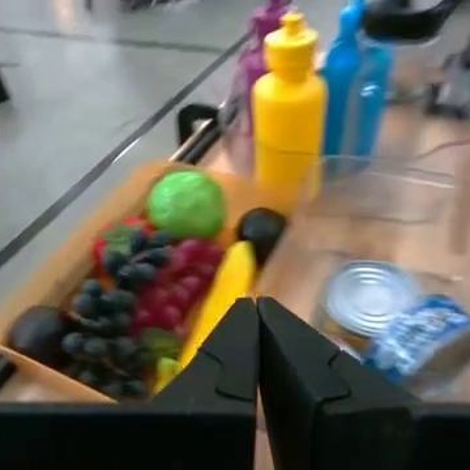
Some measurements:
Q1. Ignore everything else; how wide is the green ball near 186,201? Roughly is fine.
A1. 8 cm.

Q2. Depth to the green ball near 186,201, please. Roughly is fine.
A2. 41 cm.

